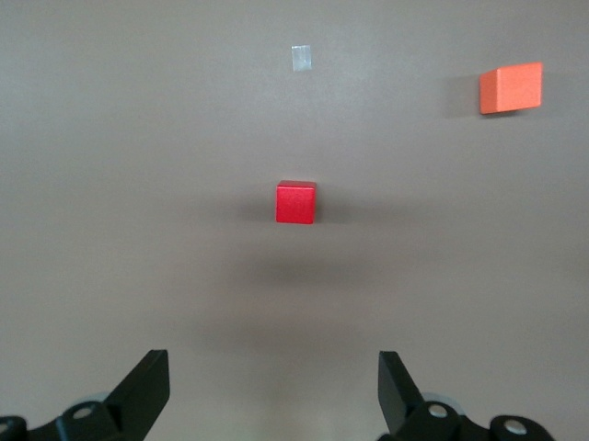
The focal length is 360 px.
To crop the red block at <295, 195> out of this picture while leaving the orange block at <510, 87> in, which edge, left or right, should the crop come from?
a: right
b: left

b

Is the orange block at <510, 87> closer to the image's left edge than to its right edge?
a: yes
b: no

b

